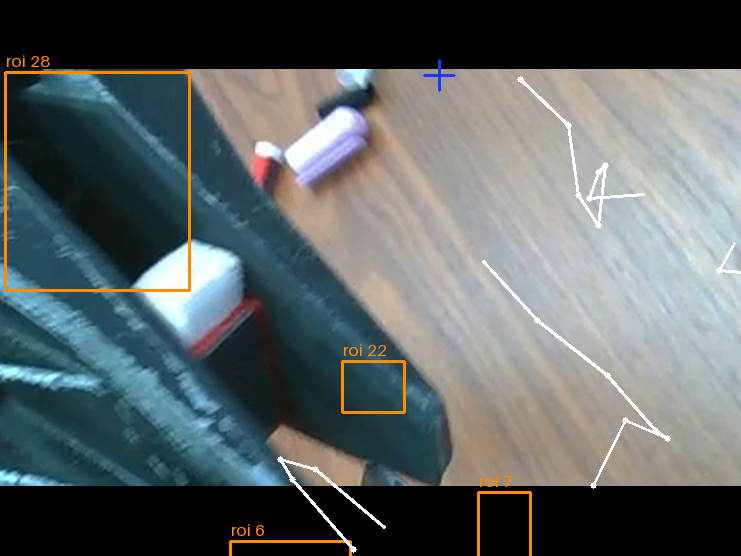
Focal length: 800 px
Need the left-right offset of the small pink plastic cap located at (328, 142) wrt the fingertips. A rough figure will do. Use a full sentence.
Seen from the wrist camera, the small pink plastic cap located at (328, 142) is offset from the fingertips by 34 mm to the right.

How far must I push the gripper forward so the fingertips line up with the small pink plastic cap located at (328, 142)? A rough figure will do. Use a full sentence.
The small pink plastic cap located at (328, 142) lies ahead of the gripper tips, along the gripper axis, by 266 mm.

